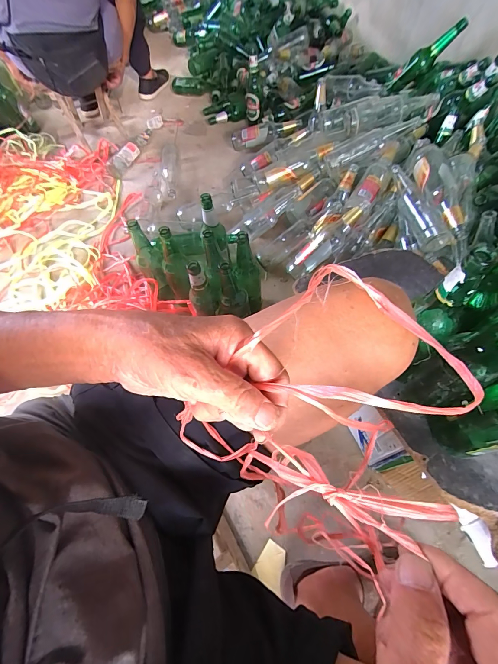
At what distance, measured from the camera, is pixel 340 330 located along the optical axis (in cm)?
29.0

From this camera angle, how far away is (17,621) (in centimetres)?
19.1

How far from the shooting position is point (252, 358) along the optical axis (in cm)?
22.2

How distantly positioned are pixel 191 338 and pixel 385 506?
156mm

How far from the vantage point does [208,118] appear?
4.891 ft

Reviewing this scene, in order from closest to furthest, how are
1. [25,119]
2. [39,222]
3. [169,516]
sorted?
[169,516] → [39,222] → [25,119]

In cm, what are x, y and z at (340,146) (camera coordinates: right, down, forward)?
(28.1, -56.7, 98.3)

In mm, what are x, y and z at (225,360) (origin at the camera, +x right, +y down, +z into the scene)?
(-16, 19, 218)

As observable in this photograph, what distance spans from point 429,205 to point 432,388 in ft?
1.868

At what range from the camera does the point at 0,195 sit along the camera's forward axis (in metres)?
1.192

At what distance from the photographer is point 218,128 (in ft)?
4.835

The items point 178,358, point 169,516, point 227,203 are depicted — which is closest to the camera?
point 178,358

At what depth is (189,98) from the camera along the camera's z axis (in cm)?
167.7

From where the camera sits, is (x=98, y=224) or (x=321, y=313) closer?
(x=321, y=313)

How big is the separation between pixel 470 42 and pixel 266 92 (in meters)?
0.765

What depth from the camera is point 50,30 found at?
1.016 metres

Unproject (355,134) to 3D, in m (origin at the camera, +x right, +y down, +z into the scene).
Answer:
(0.346, -0.641, 1.040)

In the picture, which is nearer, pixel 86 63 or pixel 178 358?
pixel 178 358

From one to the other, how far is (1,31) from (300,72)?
1.212 metres

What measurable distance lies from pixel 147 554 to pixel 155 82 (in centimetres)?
210.4

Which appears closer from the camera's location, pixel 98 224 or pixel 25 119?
pixel 98 224

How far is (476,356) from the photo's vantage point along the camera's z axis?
36.9 cm

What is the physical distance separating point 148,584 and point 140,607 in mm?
22
